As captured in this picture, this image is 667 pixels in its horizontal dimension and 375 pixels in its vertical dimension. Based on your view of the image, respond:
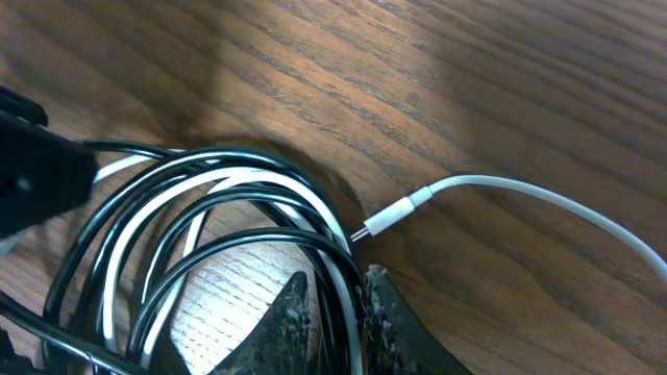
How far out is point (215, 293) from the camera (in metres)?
0.118

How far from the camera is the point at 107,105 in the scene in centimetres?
13.1

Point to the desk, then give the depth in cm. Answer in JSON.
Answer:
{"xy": [500, 72], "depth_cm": 12.1}

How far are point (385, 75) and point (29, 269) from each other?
0.150m

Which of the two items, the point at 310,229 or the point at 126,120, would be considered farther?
the point at 126,120

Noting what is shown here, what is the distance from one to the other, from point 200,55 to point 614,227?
0.524 feet

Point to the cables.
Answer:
(219,175)

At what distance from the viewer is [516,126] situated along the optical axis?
0.118 metres

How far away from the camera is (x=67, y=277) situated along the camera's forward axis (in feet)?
0.387

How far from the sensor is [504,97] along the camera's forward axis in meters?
0.120

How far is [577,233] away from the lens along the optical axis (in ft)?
0.367

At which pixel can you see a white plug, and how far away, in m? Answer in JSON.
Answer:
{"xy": [388, 221], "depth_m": 0.117}

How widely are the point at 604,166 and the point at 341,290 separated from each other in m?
0.099

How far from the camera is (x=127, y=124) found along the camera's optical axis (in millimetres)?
129

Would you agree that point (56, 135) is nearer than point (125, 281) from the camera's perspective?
Yes

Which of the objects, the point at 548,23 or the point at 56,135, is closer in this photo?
the point at 56,135

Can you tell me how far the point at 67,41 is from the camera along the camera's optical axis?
136 millimetres

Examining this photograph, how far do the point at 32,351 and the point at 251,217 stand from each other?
3.65 inches

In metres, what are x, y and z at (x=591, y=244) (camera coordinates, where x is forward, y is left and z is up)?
(0.111, -0.087, -0.019)

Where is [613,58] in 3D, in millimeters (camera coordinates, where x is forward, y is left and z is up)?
(119, -100, 45)
